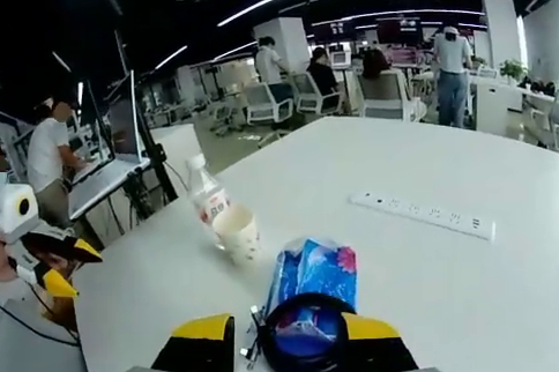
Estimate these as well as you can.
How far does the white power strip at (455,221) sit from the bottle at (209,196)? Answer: Roughly 415 mm
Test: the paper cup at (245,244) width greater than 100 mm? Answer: No
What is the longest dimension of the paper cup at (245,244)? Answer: Roughly 94 mm
